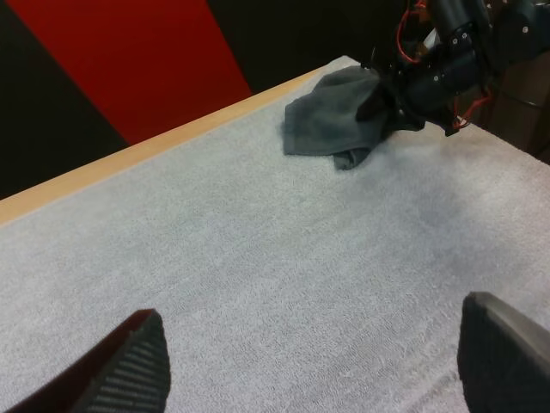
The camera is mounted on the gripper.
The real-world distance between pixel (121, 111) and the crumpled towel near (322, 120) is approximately 0.43 metres.
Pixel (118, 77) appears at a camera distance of 0.88 metres.
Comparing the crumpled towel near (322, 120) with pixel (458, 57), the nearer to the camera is pixel (458, 57).
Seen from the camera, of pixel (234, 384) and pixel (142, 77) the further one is pixel (142, 77).
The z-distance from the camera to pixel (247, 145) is 0.69 metres.
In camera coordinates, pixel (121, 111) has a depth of 0.93 metres.
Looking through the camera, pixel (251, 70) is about 1.06 metres away.
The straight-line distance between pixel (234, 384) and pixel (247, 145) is 0.33 metres.
